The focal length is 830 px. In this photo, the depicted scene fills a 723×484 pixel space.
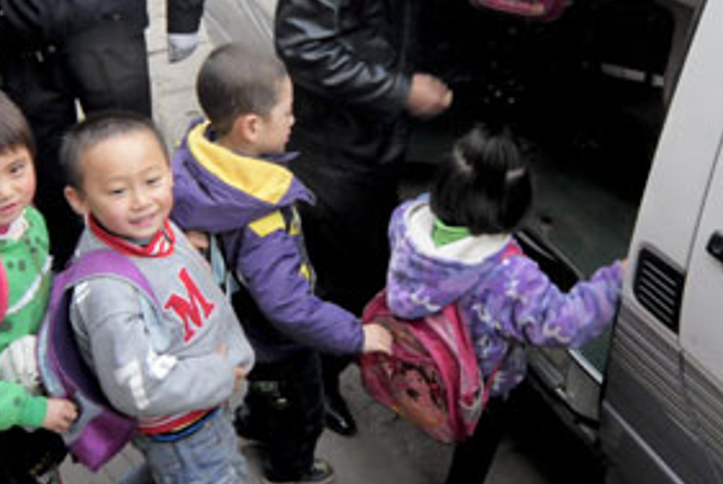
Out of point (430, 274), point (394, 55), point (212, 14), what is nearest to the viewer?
point (430, 274)

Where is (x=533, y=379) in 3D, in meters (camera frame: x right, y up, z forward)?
(0.45, -0.35, 2.17)

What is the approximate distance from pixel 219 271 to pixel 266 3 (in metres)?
1.48

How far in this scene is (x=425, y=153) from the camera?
317 cm

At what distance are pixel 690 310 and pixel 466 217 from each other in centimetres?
47

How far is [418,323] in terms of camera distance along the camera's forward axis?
189 cm

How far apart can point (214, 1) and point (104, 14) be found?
1.19 m

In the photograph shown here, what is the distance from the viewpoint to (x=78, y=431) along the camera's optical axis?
5.70ft

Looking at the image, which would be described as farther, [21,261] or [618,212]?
[618,212]

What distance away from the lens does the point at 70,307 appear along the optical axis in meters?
1.64

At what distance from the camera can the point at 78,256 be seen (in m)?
1.61

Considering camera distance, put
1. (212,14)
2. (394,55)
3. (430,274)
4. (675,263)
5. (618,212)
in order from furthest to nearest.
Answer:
(212,14), (618,212), (394,55), (430,274), (675,263)

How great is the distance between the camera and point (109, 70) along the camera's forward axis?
269 centimetres

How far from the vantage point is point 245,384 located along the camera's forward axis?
2.52 m

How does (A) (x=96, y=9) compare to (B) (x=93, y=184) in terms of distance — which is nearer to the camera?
(B) (x=93, y=184)

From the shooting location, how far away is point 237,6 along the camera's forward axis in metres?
3.37

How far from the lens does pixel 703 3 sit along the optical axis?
1.37 m

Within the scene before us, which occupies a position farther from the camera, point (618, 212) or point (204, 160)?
point (618, 212)

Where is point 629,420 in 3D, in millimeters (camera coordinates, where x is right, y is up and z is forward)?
(577, -383, 1797)

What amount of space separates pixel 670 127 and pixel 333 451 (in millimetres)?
1545

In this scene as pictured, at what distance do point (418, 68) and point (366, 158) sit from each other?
1.00 ft

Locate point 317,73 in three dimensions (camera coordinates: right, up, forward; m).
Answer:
(-0.11, 0.43, 2.08)

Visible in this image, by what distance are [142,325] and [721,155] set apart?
106 cm
